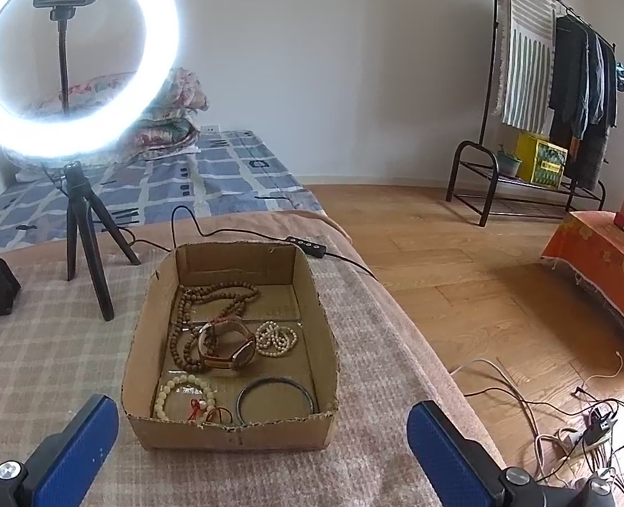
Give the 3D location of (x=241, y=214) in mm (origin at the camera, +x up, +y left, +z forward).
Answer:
(77, 135, 664)

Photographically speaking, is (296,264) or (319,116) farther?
(319,116)

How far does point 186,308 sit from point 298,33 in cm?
156.5

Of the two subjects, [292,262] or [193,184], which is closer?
[292,262]

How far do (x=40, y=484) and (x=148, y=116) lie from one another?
3.904 ft

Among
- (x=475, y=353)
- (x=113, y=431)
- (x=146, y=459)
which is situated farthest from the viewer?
(x=475, y=353)

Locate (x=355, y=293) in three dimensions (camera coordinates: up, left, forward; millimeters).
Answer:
(-53, -59, 468)

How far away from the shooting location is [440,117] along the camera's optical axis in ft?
6.173

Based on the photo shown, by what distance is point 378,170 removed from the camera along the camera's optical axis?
6.415ft

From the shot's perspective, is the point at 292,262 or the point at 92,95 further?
the point at 92,95

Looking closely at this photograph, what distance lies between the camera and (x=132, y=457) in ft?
0.760

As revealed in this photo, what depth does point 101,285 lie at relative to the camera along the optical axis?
15.19 inches

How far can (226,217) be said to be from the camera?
653 millimetres

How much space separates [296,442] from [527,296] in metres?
1.220

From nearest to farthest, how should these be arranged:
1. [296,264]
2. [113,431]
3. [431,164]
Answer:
[113,431] → [296,264] → [431,164]

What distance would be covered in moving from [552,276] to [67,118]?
170.8cm

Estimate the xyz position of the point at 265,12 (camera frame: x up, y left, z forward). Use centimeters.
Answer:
(115.2, 16.6, 135.9)

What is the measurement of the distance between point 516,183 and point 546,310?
0.895 m

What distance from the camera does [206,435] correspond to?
219 millimetres

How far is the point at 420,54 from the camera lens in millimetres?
1655

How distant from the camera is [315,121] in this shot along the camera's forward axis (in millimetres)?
1712

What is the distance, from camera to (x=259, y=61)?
148.1 cm

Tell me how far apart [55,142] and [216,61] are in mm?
1360
